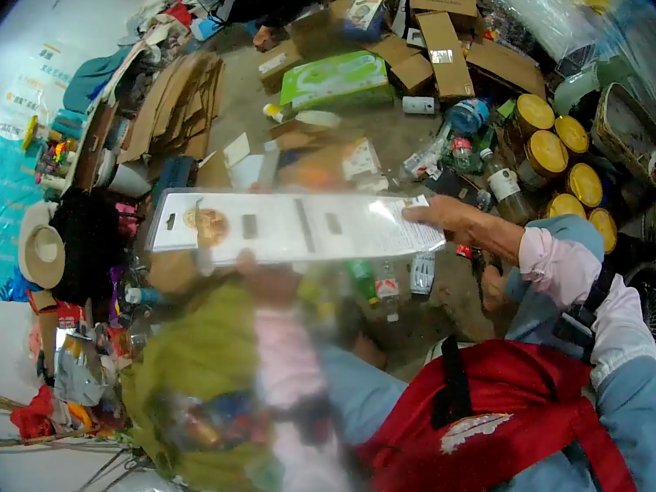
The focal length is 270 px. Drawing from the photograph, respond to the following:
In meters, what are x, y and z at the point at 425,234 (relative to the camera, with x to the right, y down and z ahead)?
(0.139, -0.017, 0.365)

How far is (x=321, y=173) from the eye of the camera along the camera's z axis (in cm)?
82.7

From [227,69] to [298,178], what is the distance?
102.8cm

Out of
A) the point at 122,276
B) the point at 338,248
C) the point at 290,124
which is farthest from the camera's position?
the point at 122,276

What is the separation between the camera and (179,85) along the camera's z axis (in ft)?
3.253

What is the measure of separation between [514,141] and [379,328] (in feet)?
2.302

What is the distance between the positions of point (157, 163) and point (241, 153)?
0.446 m

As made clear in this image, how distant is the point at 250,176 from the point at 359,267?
561 mm

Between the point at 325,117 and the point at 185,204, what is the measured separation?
0.720 meters

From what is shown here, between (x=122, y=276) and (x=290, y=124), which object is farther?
(x=122, y=276)

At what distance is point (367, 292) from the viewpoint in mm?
748

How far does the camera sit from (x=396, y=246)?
34.8 cm

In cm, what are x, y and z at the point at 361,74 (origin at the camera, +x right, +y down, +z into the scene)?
(11.0, -59.4, 78.3)

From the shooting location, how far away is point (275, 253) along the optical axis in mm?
298

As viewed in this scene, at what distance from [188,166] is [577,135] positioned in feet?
4.801

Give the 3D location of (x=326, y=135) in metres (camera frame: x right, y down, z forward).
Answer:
(-0.006, -0.378, 0.864)

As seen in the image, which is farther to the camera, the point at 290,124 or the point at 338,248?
the point at 290,124

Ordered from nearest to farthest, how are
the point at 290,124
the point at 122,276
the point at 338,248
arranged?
the point at 338,248 < the point at 290,124 < the point at 122,276

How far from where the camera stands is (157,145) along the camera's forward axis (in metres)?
1.012

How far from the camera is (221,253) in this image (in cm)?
28.1

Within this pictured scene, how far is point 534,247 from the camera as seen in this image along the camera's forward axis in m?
0.258

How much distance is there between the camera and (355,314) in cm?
74.6
